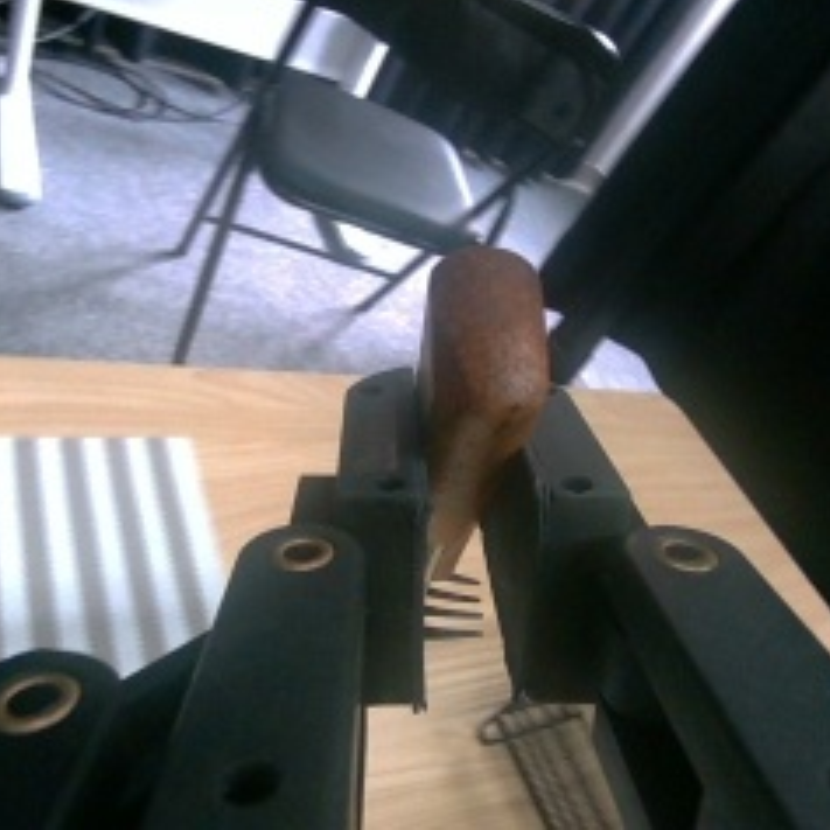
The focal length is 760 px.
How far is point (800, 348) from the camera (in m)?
1.48
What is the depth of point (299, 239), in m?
1.80
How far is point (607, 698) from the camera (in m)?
0.08
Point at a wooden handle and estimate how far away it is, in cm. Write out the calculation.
Position in the image: (485, 351)
Edge pixels: (425, 413), (537, 413)
Size in pixels = 537 - 425 = 112 px
True size ~ 1.2 cm
Distance = focal length * true size / size in pixels = 760 * 1.2 / 112 = 8.1 cm
